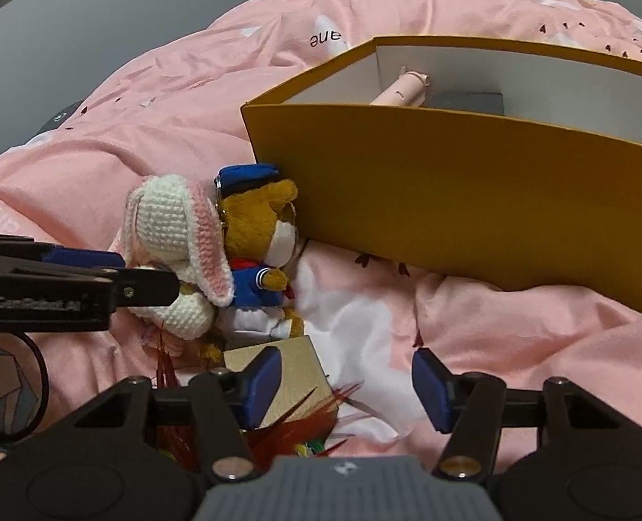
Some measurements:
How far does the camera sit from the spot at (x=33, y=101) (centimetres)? 95.7
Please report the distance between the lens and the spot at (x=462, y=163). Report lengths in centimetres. 19.2
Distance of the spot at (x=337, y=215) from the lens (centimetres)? 27.5
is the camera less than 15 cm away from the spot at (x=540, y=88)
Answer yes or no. No
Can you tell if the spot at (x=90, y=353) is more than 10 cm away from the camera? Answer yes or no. Yes
